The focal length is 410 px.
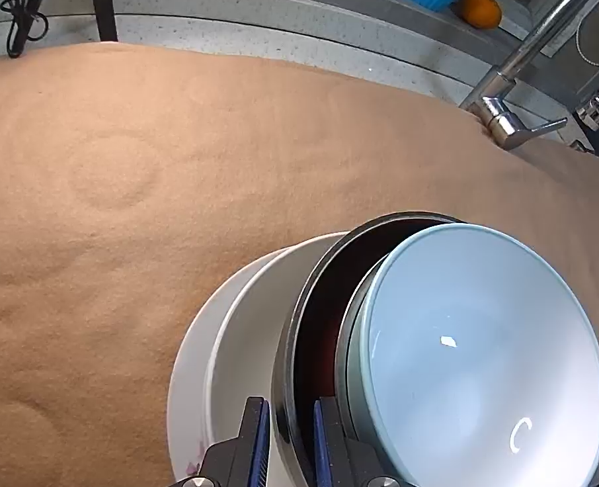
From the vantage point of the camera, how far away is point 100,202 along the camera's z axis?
0.226 m

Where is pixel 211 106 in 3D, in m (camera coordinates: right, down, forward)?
(-0.067, -0.108, 0.301)

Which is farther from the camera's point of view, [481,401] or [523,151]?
[523,151]

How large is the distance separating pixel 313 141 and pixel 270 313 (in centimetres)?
18.0

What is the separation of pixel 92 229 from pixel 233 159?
10.8 centimetres

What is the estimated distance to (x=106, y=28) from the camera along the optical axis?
297 mm

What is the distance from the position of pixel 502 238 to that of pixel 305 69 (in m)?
0.295

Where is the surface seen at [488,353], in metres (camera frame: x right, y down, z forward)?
(0.075, 0.041, 0.142)

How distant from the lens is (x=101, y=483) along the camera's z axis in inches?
5.97

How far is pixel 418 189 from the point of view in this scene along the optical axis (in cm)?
33.1

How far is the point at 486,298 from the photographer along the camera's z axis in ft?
0.477

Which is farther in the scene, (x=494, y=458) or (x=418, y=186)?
(x=418, y=186)

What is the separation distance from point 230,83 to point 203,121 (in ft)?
0.193

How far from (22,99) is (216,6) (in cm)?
27.1

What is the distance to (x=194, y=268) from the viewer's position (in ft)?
0.742

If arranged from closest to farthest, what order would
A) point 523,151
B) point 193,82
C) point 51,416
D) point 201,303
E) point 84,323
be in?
1. point 51,416
2. point 84,323
3. point 201,303
4. point 193,82
5. point 523,151

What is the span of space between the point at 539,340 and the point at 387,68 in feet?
1.524

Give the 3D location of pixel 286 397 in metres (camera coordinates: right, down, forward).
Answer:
(-0.004, 0.042, 0.107)

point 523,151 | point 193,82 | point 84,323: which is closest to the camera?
point 84,323

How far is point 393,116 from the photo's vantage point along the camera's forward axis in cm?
38.2

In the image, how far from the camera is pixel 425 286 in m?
0.134

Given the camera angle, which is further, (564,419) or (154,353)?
(154,353)

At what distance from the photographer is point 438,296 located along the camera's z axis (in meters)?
0.138
